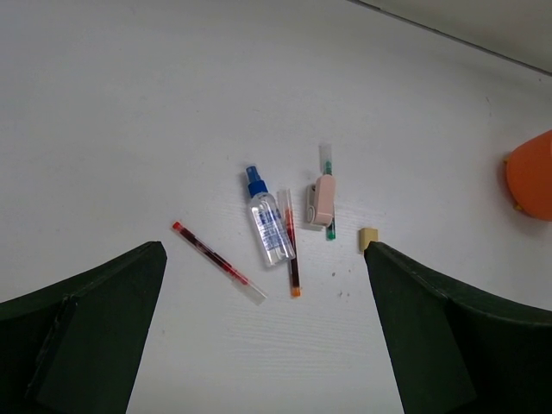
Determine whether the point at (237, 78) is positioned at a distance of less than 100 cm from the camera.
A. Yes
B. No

A

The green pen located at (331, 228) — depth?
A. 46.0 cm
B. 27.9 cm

A

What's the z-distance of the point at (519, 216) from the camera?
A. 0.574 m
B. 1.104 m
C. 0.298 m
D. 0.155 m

A

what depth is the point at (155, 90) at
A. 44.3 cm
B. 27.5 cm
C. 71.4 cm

A

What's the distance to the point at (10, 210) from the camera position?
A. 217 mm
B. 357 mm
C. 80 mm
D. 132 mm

B

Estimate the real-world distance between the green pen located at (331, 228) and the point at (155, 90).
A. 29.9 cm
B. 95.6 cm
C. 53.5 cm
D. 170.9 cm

A

